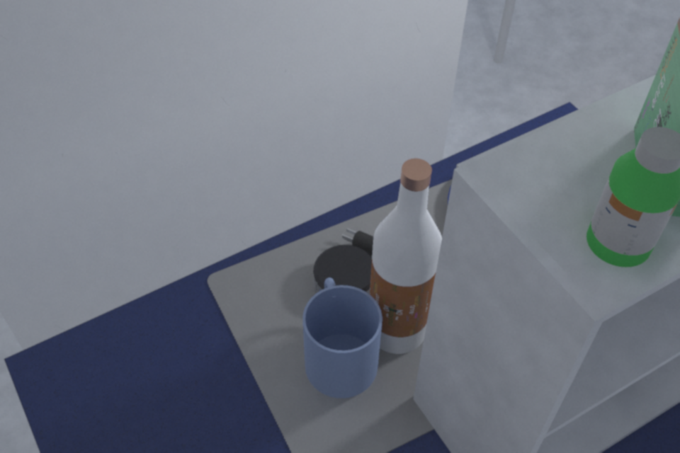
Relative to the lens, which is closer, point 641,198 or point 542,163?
point 641,198

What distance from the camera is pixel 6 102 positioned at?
109.2cm

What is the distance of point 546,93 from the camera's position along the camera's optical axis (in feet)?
7.652

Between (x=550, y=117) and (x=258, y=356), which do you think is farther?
(x=550, y=117)

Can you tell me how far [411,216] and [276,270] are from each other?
310mm

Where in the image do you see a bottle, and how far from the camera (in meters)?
(637, 199), 0.530 meters

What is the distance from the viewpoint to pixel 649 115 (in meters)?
0.631

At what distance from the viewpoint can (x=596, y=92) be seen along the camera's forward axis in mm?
2336

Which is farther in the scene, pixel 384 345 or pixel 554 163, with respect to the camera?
pixel 384 345

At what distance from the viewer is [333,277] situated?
103.2 centimetres

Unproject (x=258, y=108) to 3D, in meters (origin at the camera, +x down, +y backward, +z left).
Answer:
(-0.202, -1.361, 0.139)

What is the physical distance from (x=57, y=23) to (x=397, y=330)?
1.965ft

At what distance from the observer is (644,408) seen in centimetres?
94.7

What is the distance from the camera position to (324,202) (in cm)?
165.6

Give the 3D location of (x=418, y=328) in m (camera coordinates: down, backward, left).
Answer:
(0.125, -0.969, -0.096)

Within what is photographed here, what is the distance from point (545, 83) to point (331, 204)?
1002 mm

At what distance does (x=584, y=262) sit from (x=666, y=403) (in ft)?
1.510

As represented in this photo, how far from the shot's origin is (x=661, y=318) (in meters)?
0.792
